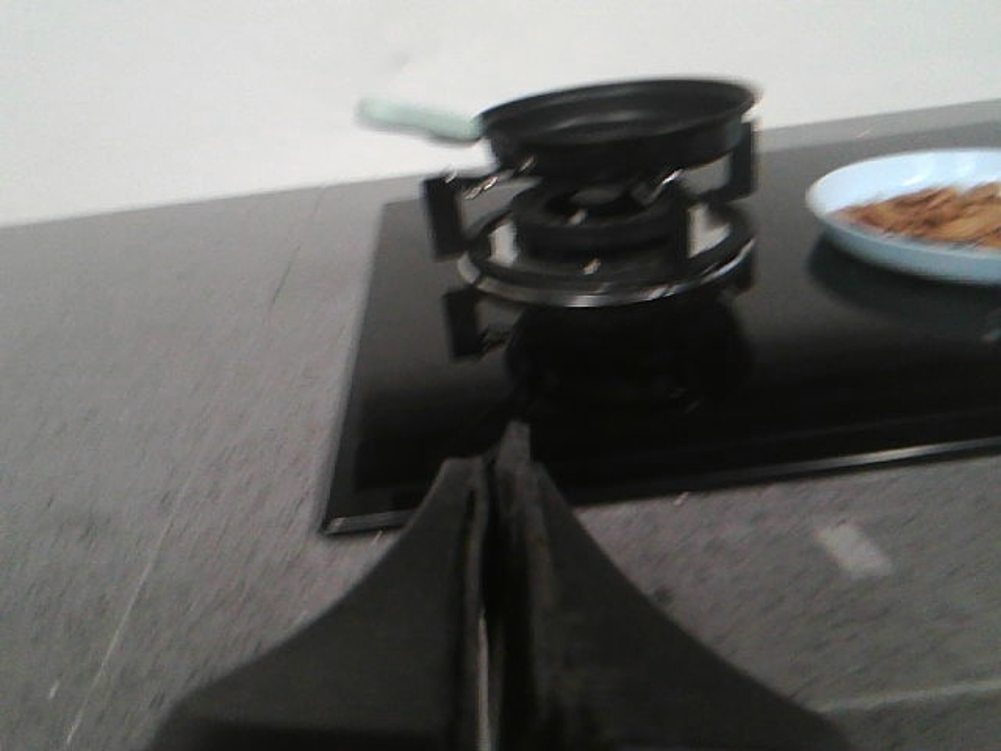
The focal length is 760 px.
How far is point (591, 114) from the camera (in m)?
0.514
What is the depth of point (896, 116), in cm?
71.9
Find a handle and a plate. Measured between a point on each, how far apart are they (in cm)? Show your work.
Handle: at (440, 129), depth ≈ 37.4 cm
Plate: at (878, 179), depth ≈ 49.2 cm
Difference in the image plane ≈ 26.9 cm
Depth difference = 49.2 - 37.4 = 11.8 cm
Total distance = sqrt(difference in the image plane^2 + depth difference^2) = sqrt(26.9^2 + 11.8^2) = 29.4 cm
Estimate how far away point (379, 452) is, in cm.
30.9
